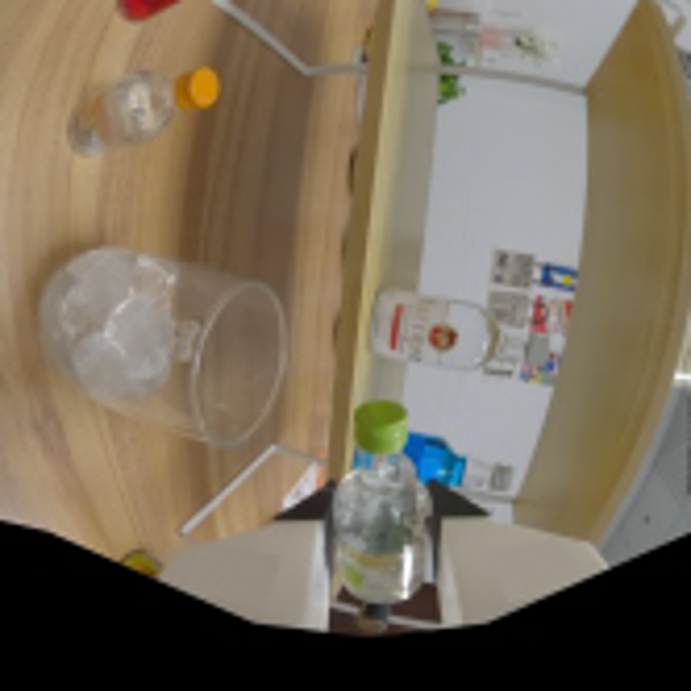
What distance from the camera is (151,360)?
10.8 cm

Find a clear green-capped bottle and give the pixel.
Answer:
[380, 530]

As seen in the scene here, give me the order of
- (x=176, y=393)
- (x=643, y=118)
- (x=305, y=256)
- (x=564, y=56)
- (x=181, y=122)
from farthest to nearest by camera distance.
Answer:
(x=564, y=56) → (x=305, y=256) → (x=181, y=122) → (x=643, y=118) → (x=176, y=393)

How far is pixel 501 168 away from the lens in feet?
5.357

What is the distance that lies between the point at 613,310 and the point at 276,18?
0.405m

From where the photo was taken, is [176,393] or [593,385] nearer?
[176,393]

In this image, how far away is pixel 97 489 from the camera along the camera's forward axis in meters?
0.198

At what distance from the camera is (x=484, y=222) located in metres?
1.745

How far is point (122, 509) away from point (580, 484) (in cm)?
33.8

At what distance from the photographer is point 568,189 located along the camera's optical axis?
1.541m

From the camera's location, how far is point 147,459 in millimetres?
251

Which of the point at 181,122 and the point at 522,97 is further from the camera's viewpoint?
the point at 522,97

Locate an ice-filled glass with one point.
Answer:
(160, 339)

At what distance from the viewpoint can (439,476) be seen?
202mm

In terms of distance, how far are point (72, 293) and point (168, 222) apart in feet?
0.424

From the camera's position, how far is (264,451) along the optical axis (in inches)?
17.70

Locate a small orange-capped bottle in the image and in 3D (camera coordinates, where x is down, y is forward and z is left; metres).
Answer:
(139, 106), at (-0.101, 0.113, 0.094)

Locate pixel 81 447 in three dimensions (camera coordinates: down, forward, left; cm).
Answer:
(7.2, 18.4, 17.5)

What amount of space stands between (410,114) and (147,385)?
0.210 meters

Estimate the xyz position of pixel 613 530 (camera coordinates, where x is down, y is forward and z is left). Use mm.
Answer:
(1502, 1909, -1986)
